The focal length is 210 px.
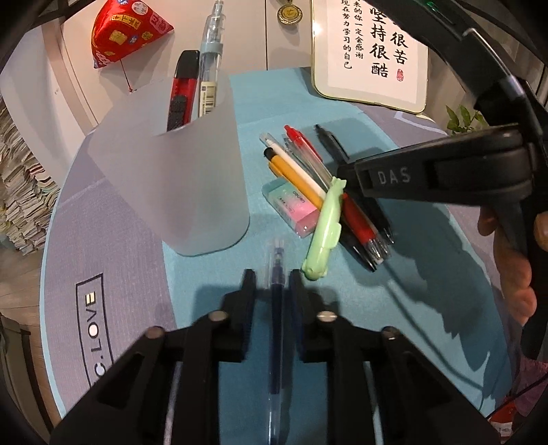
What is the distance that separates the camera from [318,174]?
163 millimetres

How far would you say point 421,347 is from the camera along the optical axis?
0.10 m

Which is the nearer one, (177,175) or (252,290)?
(177,175)

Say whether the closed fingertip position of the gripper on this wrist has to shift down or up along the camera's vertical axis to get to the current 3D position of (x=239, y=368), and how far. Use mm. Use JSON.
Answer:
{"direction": "down", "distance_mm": 50}

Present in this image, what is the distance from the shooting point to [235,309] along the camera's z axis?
0.275 feet

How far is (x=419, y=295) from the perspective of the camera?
0.12 m

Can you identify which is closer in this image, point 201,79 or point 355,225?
point 201,79

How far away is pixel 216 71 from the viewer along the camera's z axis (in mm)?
80

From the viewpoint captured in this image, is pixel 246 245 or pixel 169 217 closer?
pixel 169 217

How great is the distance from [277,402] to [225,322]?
0.227 ft

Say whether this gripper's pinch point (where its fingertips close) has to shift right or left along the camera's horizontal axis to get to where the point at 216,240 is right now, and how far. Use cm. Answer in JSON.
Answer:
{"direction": "left", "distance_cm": 3.7}

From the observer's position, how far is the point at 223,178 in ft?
0.31

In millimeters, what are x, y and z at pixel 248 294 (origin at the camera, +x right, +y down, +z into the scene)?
(-13, 34, 95)

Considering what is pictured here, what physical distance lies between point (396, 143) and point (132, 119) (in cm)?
25.1

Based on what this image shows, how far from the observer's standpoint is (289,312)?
0.390 feet

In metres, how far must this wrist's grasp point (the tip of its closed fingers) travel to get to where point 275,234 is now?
0.03

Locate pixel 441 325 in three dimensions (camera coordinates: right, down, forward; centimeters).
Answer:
(12.4, 7.5, 10.5)

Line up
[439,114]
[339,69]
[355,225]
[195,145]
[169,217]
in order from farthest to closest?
[439,114]
[339,69]
[355,225]
[169,217]
[195,145]

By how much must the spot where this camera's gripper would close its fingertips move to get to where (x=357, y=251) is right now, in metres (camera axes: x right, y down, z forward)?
(0.056, -0.016, 0.005)

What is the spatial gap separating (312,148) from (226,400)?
0.20m

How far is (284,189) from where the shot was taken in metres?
0.15

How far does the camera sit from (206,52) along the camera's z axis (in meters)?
0.07

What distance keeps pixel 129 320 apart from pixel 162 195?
10.1 centimetres

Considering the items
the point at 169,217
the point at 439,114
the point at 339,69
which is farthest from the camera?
the point at 439,114

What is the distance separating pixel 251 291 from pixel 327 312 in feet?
0.13

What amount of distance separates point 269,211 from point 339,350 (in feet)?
0.37

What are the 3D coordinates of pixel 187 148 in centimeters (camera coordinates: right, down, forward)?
(-3.1, -2.7, 6.7)
